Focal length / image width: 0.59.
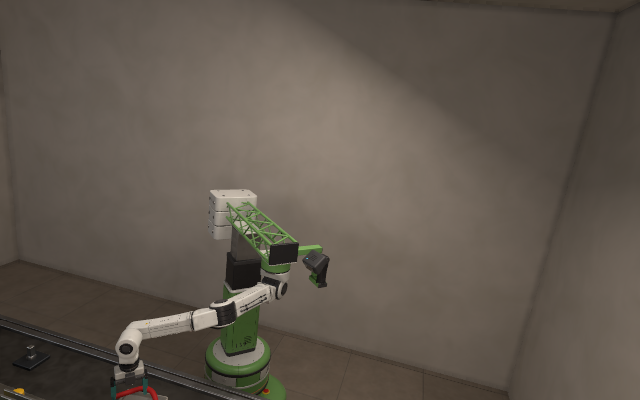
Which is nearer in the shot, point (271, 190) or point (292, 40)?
point (292, 40)

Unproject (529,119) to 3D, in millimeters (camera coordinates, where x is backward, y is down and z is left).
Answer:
(-2571, -538, -1401)

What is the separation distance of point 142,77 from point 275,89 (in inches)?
47.40

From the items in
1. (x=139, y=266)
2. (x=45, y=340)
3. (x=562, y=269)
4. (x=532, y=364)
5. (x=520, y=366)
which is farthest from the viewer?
(x=139, y=266)

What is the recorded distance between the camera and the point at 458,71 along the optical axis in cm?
261.9

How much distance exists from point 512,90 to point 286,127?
5.315ft

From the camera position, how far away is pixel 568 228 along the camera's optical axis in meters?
2.458

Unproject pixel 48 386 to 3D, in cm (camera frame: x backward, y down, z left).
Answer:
(-160.6, 77.9, 113.4)

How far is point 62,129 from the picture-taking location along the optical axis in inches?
141.36

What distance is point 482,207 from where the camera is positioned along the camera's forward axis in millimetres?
2772

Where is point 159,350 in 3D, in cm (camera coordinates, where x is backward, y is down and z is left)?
(-300.2, 117.5, 125.3)

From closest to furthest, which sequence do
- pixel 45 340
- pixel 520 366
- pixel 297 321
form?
pixel 45 340, pixel 520 366, pixel 297 321

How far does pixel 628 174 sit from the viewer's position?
188.6 centimetres

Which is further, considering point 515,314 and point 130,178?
point 130,178

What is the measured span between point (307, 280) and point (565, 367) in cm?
187.1

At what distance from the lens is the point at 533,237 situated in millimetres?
2727

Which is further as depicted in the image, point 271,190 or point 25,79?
point 25,79

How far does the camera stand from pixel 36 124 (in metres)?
3.657

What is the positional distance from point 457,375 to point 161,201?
2.929 meters

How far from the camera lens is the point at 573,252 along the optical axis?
7.627 feet

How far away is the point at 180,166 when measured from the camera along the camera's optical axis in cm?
334.8

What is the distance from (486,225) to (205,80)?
244.8 centimetres

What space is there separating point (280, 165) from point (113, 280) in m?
2.174
